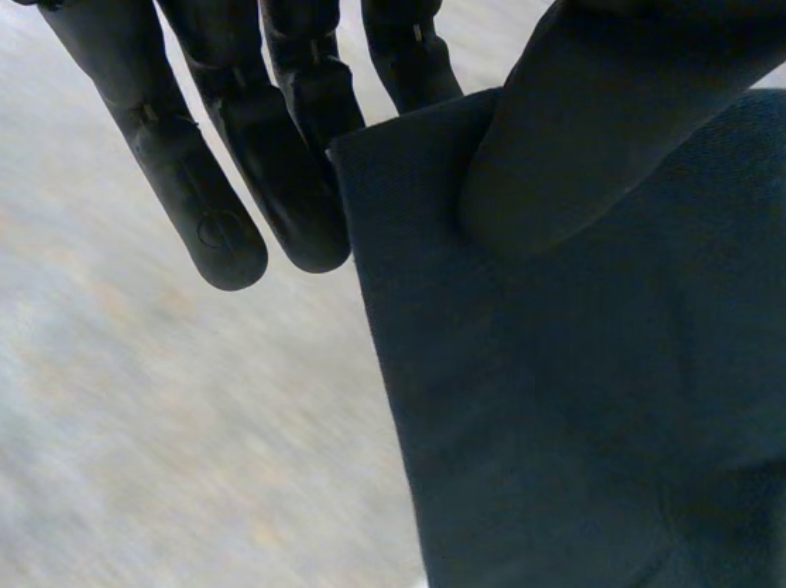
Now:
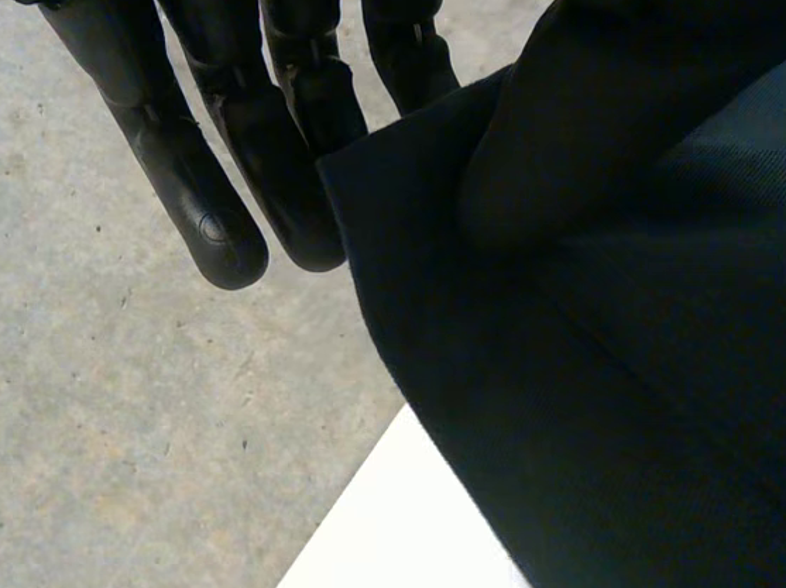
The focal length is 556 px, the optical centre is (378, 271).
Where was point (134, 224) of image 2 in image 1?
[332, 306]
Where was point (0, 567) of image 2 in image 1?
[172, 550]
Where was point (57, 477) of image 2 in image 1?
[228, 491]
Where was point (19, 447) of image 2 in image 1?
[207, 459]
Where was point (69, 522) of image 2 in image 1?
[228, 530]
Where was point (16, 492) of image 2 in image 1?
[197, 494]
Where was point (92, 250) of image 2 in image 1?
[297, 318]
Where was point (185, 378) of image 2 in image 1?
[341, 438]
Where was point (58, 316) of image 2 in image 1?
[260, 364]
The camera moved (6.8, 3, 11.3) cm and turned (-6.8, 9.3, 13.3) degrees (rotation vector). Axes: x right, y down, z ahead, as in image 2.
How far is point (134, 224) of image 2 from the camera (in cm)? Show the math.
Same point in image 1: (332, 306)
Lens distortion: small
Corrected for the turn = (332, 306) rotated by (6.8, -9.3, -13.3) degrees = (242, 261)
Parallax in x = 242 - 134 = 108 px
Pixels from centre = 242 - 378 = -136 px
Depth = (focal length · move right - pixels from centre · move ahead) / parallax = (556 · 6.8 - (-136) · 11.3) / 108 = (3780.8 - (-1536.8)) / 108 = 5317.6 / 108 = 49.2 cm
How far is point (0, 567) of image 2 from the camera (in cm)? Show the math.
Same point in image 1: (172, 550)
Lens distortion: small
Corrected for the turn = (172, 550) rotated by (6.8, -9.3, -13.3) degrees = (143, 537)
Parallax in x = 143 - 0 = 143 px
Pixels from centre = 143 - 378 = -235 px
Depth = (focal length · move right - pixels from centre · move ahead) / parallax = (556 · 6.8 - (-235) · 11.3) / 143 = (3780.8 - (-2655.5)) / 143 = 6436.3 / 143 = 45.0 cm
